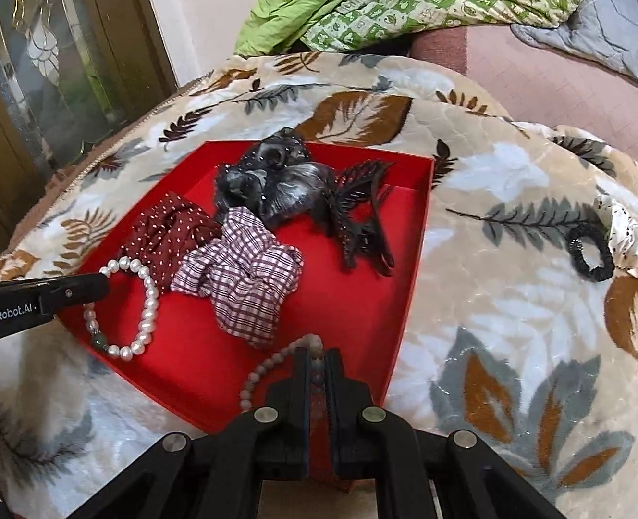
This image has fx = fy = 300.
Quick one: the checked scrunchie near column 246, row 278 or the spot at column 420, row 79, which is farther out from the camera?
the spot at column 420, row 79
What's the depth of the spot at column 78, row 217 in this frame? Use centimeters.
~31.0 centimeters
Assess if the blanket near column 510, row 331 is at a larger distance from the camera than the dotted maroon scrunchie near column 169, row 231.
no
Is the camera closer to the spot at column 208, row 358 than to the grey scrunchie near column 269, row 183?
yes
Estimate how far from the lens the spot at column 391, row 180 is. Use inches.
~9.9 inches
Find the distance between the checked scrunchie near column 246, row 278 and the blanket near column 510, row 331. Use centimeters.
~16.4 centimeters
